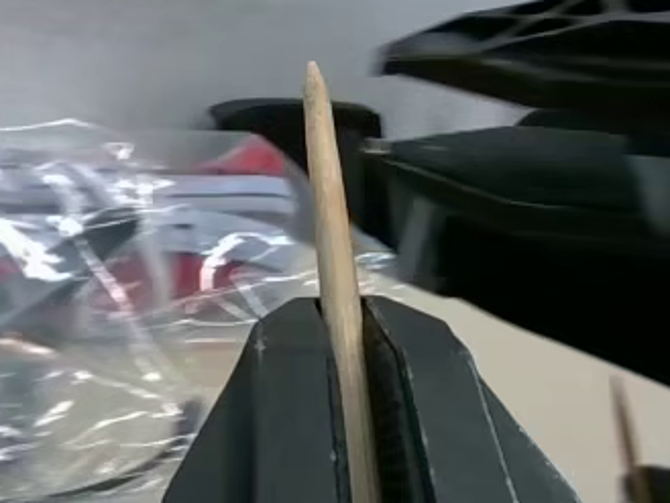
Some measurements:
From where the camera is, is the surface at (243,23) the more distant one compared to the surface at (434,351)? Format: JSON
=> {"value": true}
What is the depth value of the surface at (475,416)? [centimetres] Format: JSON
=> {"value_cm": 7.1}
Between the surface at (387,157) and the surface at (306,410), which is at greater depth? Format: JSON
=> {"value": "surface at (387,157)"}
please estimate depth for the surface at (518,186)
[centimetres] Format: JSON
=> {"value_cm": 14.4}
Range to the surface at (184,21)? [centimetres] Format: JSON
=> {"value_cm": 80.3}
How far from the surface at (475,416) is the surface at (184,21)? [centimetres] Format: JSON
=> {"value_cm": 78.9}
